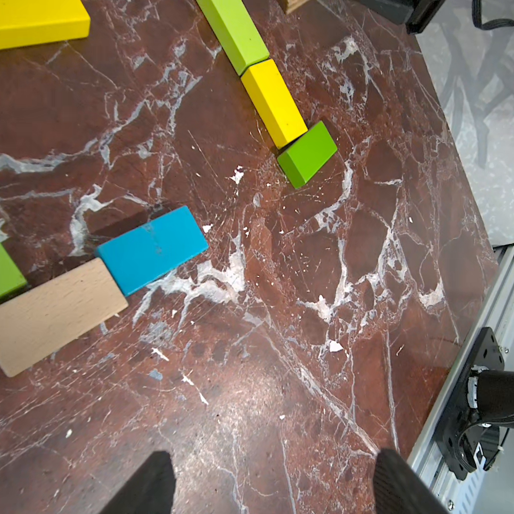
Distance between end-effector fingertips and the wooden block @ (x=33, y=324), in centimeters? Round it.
13 cm.

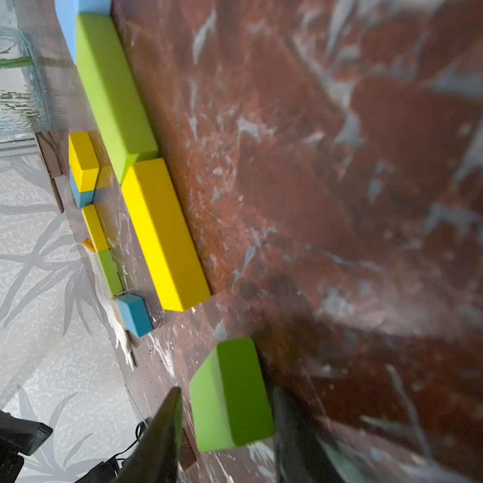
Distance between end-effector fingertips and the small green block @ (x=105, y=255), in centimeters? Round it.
26 cm.

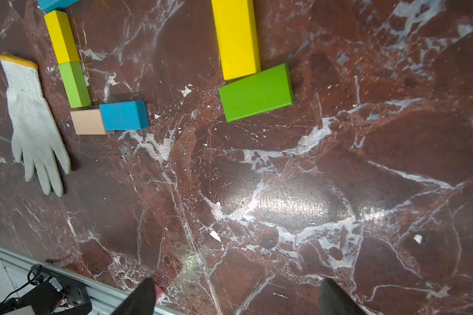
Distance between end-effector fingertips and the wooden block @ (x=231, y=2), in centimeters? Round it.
18 cm.

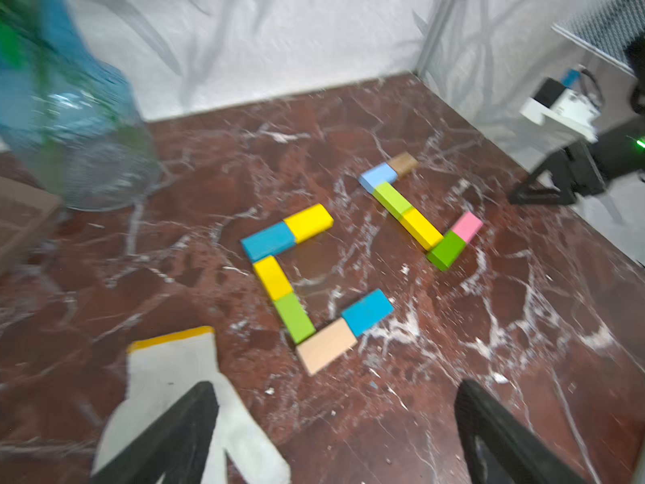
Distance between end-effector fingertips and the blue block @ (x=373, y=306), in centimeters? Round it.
23 cm.

